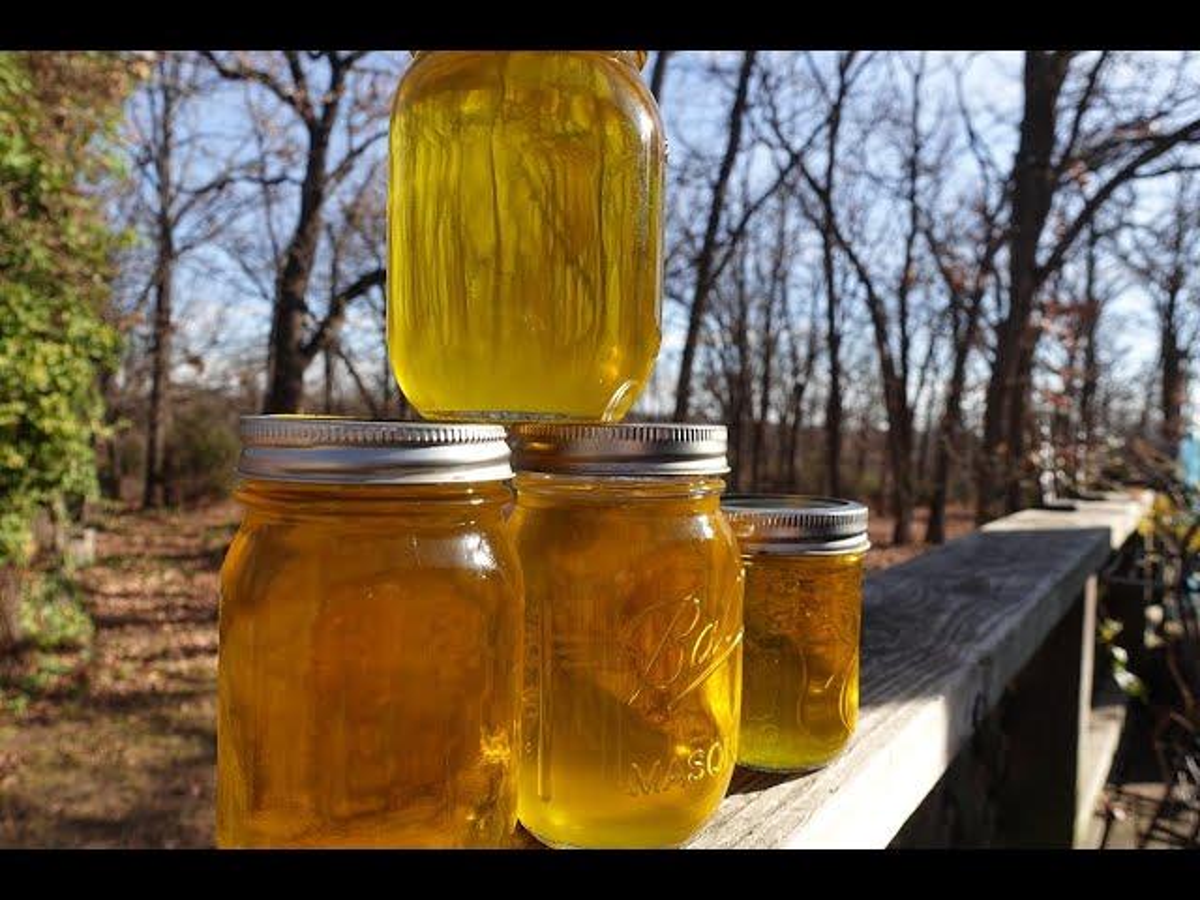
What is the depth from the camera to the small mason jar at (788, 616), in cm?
37.0
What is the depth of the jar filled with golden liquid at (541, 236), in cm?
31.7
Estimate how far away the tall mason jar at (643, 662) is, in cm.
28.7
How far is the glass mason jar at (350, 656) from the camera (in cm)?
24.7
